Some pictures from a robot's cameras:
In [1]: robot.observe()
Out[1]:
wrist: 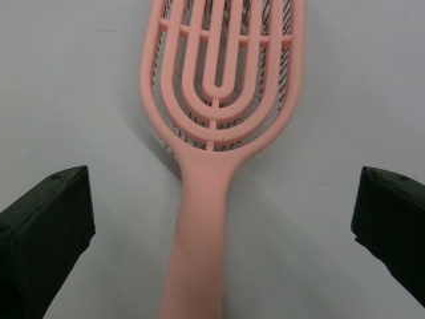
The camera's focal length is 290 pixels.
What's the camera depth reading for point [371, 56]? 18.2 centimeters
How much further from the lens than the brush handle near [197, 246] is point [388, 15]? 7.1 centimeters
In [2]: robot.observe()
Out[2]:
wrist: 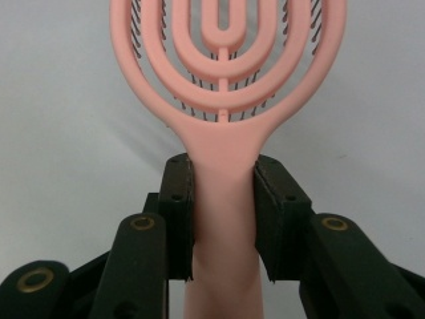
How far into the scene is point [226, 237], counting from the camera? 8.1 centimeters
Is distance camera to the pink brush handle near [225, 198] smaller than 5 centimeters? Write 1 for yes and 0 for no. 0
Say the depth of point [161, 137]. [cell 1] 13.0 centimeters
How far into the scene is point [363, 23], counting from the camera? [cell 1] 18.7 centimeters
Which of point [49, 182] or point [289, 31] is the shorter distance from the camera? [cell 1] Point [49, 182]
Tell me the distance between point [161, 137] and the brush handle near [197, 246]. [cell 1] 5.0 centimeters
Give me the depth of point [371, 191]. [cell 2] 15.8 centimeters
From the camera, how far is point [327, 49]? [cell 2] 8.0 centimeters
